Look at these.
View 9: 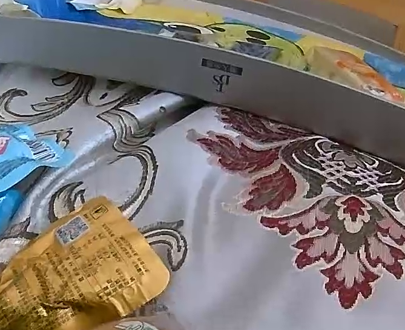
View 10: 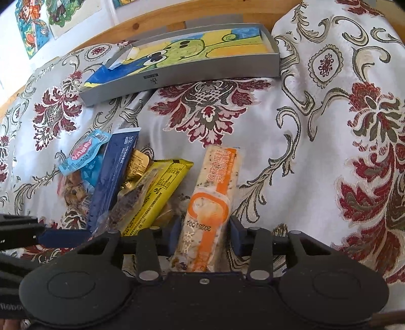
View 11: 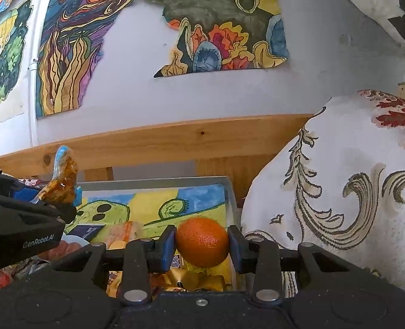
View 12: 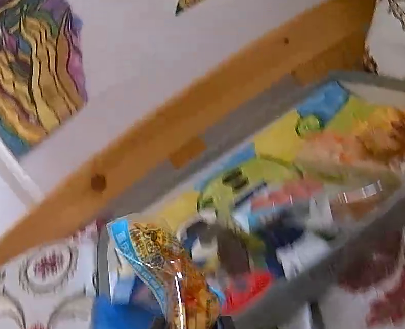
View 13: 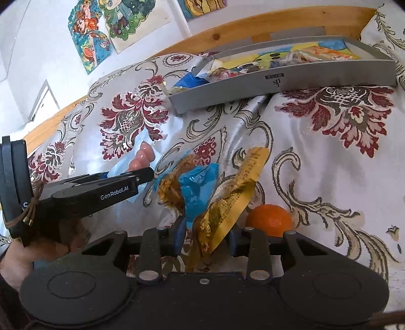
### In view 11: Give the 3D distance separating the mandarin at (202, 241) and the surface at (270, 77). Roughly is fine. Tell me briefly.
About 33 centimetres apart.

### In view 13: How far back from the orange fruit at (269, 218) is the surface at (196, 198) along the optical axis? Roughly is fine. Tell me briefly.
By about 5 centimetres.

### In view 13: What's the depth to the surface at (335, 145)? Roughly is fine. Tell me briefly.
Approximately 15 centimetres.

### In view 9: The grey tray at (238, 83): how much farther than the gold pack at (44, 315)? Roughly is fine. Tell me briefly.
About 12 centimetres further away.

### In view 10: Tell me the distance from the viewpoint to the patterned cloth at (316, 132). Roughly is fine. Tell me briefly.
Around 17 centimetres.

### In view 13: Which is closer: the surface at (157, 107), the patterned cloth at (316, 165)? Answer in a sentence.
The patterned cloth at (316, 165) is closest.

